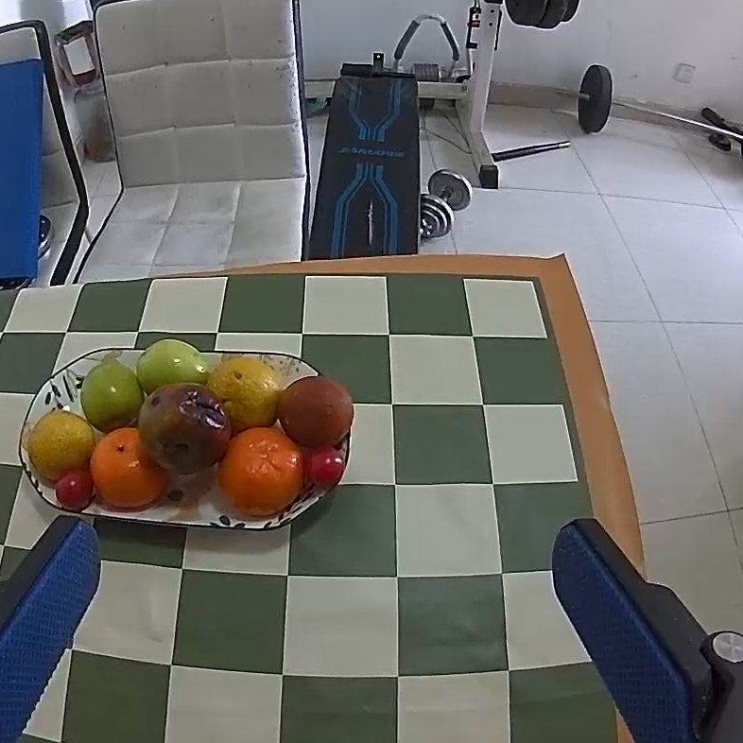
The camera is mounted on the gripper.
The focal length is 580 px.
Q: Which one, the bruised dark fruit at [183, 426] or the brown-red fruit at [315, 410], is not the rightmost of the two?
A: the bruised dark fruit
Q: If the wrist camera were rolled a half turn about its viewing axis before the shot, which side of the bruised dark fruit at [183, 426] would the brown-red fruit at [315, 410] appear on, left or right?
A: left
